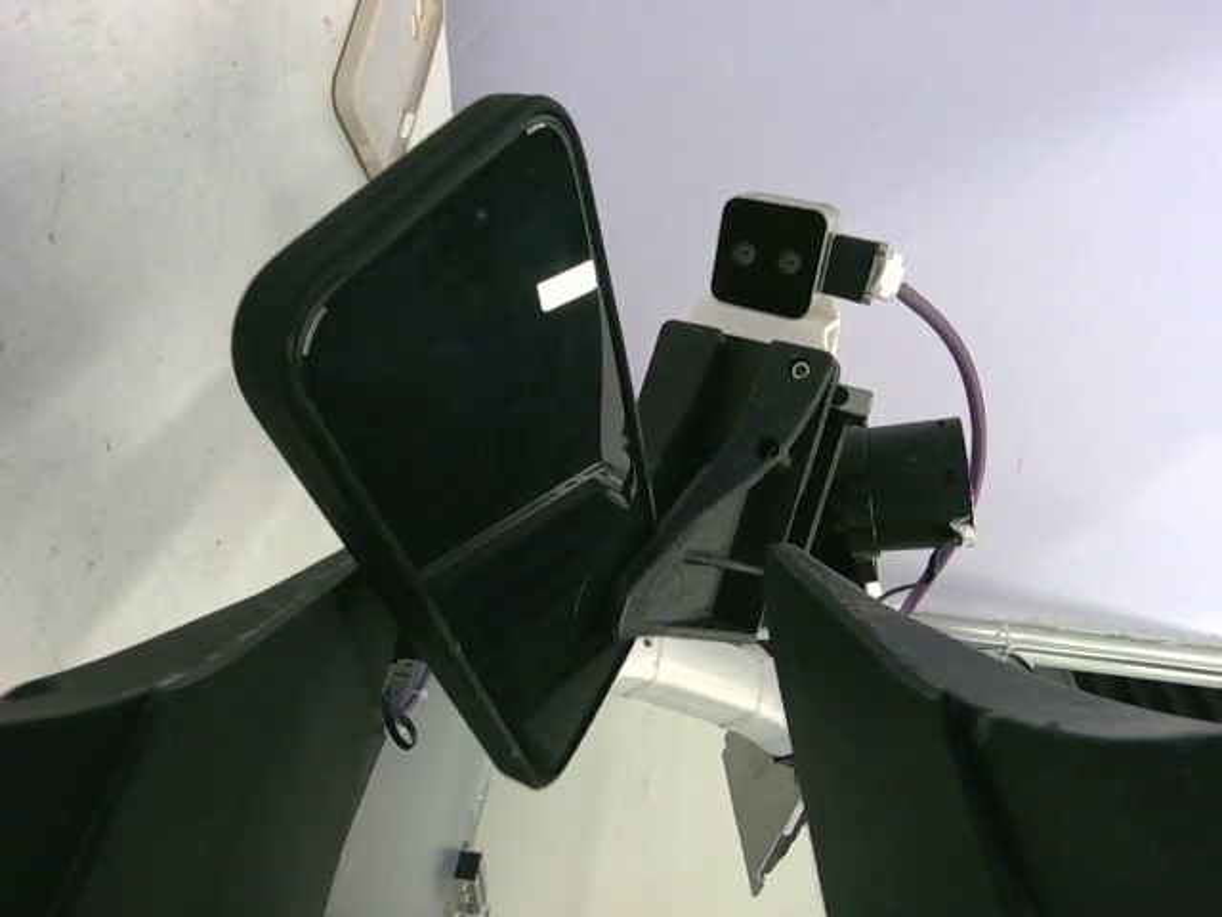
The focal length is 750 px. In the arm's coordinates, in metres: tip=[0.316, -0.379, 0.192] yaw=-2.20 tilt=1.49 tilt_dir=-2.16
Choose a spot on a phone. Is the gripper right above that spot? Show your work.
Phone: pixel (430, 362)
Spot straight below the gripper: (521, 549)
Offset right in the image ≈ -0.001 m
Offset up in the image ≈ 0.049 m
Image right, in the arm's axes = (cos(yaw), sin(yaw)) = (cos(-2.20), sin(-2.20)) = (-0.589, -0.808)
Image up, in the arm's axes = (-sin(yaw), cos(yaw)) = (0.808, -0.589)
Move = offset right × image right + offset up × image up = -0.001 × (-0.589, -0.808) + 0.049 × (0.808, -0.589) = (0.040, -0.028) m
New position = tip + move = (0.316, -0.379) + (0.040, -0.028) = (0.356, -0.407) m
Length of the move = √(0.040² + (-0.028)²) = 0.049 m
Lined up (within 0.02 m)? 0.049 ≥ 0.02, so no
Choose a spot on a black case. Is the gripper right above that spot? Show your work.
Black case: pixel (354, 234)
Spot straight below the gripper: (521, 549)
Offset right in the image ≈ 0.000 m
Offset up in the image ≈ 0.070 m
Image right, in the arm's axes = (cos(yaw), sin(yaw)) = (cos(-2.20), sin(-2.20)) = (-0.589, -0.808)
Image up, in the arm's axes = (-sin(yaw), cos(yaw)) = (0.808, -0.589)
Move = offset right × image right + offset up × image up = 0.000 × (-0.589, -0.808) + 0.070 × (0.808, -0.589) = (0.057, -0.041) m
New position = tip + move = (0.316, -0.379) + (0.057, -0.041) = (0.373, -0.420) m
Length of the move = √(0.057² + (-0.041)²) = 0.070 m
Lined up (within 0.02 m)? 0.070 ≥ 0.02, so no
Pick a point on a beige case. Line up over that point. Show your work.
Beige case: pixel (392, 37)
Spot straight below the gripper: (521, 549)
Offset right in the image ≈ 0.363 m, after correcting for the viewing angle (in raw pixels, the point is left of the landing spot)
Offset up in the image ≈ -0.029 m, after correcting for the viewing angle (in raw pixels, the point is above the landing spot)
Image right, in the arm's axes = (cos(yaw), sin(yaw)) = (cos(-2.20), sin(-2.20)) = (-0.589, -0.808)
Image up, in the arm's axes = (-sin(yaw), cos(yaw)) = (0.808, -0.589)
Move = offset right × image right + offset up × image up = 0.363 × (-0.589, -0.808) + (-0.029) × (0.808, -0.589) = (-0.237, -0.276) m
New position = tip + move = (0.316, -0.379) + (-0.237, -0.276) = (0.079, -0.655) m
Length of the move = √((-0.237)² + (-0.276)²) = 0.364 m
Lined up before moving (within 0.02 m)? 0.364 ≥ 0.02, so no
